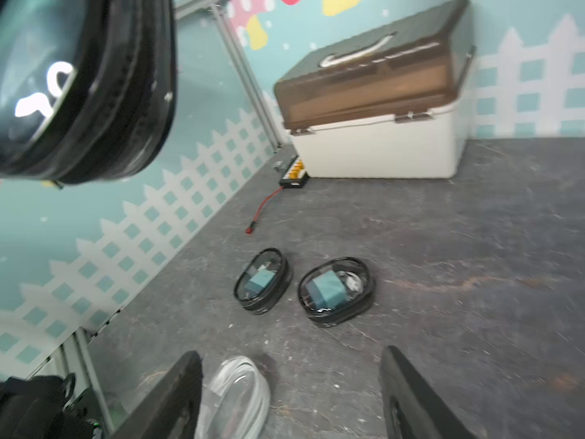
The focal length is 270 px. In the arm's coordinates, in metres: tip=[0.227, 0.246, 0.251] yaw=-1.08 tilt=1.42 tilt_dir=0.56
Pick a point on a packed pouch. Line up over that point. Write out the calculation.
Packed pouch: at (262, 279)
Going straight down, the gripper lands: below the image
Offset right in the image ≈ -0.137 m
Offset up in the image ≈ 0.256 m
Image right, in the arm's axes = (cos(yaw), sin(yaw)) = (cos(-1.08), sin(-1.08)) = (0.471, -0.882)
Image up, in the arm's axes = (-sin(yaw), cos(yaw)) = (0.882, 0.471)
Move = offset right × image right + offset up × image up = -0.137 × (0.471, -0.882) + 0.256 × (0.882, 0.471) = (0.161, 0.241) m
Goal = tip + move = (0.227, 0.246) + (0.161, 0.241) = (0.388, 0.487) m
Distance to move = √(0.161² + 0.241²) = 0.290 m
Lined up before moving (within 0.02 m)? 0.290 ≥ 0.02, so no
